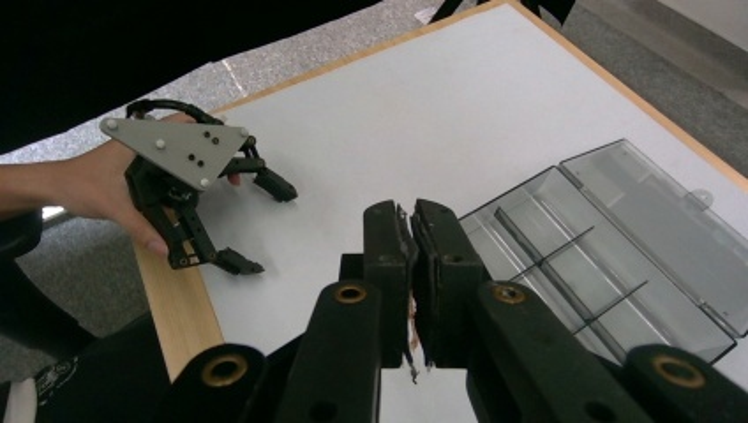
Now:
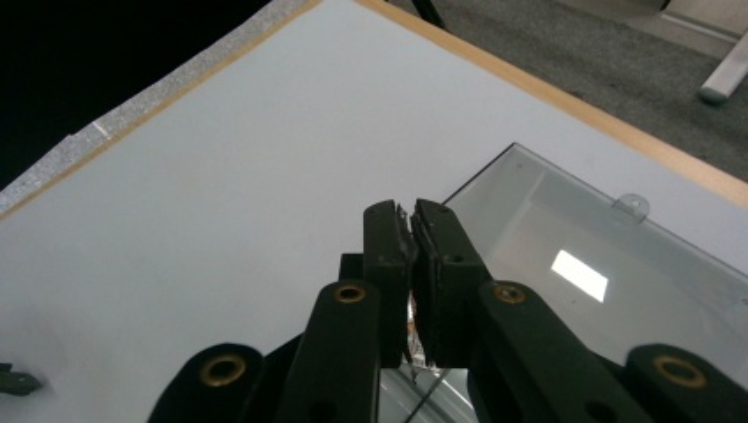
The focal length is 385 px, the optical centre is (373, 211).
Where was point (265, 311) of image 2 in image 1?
[434, 196]
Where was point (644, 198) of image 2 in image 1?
[711, 193]
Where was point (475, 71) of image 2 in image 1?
[604, 85]
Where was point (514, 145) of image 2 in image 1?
[622, 140]
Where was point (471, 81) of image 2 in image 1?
[600, 91]
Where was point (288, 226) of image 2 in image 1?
[455, 150]
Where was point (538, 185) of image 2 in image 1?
[635, 170]
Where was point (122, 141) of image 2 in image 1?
[341, 68]
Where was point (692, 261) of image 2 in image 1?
[734, 243]
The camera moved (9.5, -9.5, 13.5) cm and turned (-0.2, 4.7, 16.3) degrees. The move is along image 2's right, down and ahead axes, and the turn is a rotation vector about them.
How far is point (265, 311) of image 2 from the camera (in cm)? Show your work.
Same point in image 1: (434, 196)
Lens distortion: small
Without the rotation = (434, 196) rotated by (0.2, -4.7, -16.3) degrees = (396, 183)
Parallax in x = 396 - 265 = 131 px
Pixels from centre = 396 - 373 = 23 px
Depth = (focal length * move right - pixels from centre * move ahead) / parallax = (385 * 9.5 - 23 * 13.5) / 131 = (3657.5 - 310.5) / 131 = 3347 / 131 = 25.5 cm
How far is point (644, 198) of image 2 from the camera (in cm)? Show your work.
Same point in image 1: (711, 193)
Lens distortion: small
Without the rotation = (711, 193) rotated by (0.2, -4.7, -16.3) degrees = (642, 109)
Parallax in y = 109 - 198 = -89 px
Pixels from centre = 109 - 211 = -102 px
Depth = (focal length * move down - pixels from centre * move ahead) / parallax = (385 * (-9.5) - (-102) * 13.5) / (-89) = (-3657.5 - (-1377)) / (-89) = -2280.5 / (-89) = 25.6 cm
